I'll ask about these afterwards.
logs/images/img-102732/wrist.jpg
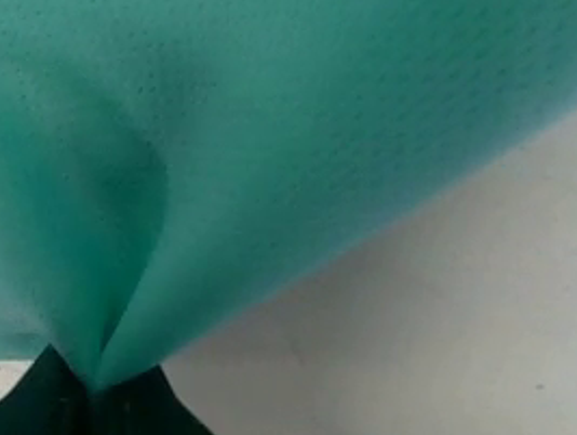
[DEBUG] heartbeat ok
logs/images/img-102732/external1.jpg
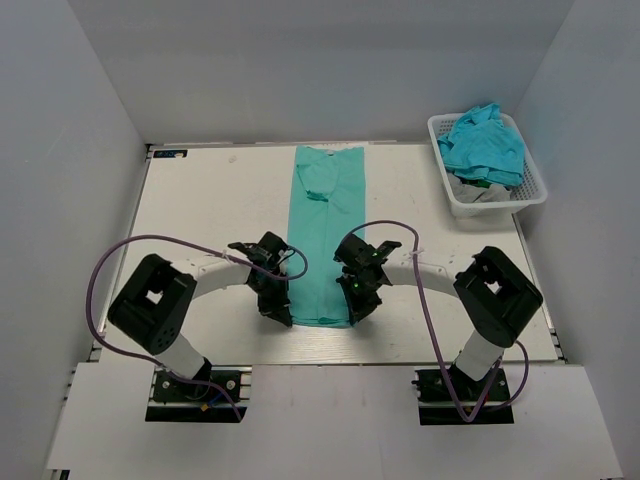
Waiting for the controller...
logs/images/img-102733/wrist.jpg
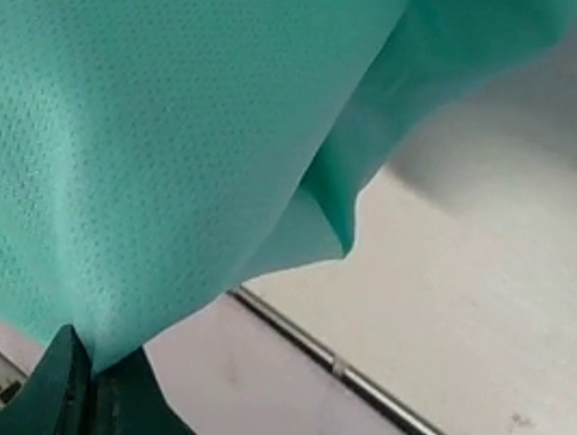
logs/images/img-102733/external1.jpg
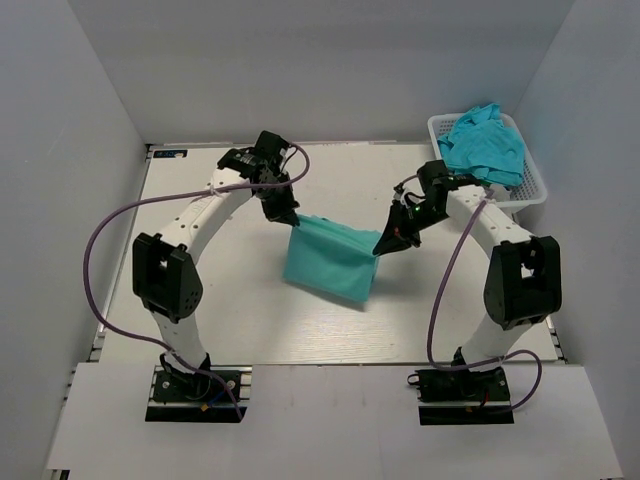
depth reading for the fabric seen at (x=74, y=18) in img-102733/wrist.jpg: 13.7 centimetres
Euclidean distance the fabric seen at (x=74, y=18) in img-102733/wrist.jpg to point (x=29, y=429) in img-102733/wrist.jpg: 7.4 centimetres
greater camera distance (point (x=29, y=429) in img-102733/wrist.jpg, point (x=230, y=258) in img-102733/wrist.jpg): point (x=230, y=258) in img-102733/wrist.jpg
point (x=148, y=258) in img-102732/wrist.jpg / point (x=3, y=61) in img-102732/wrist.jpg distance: 3.5 centimetres
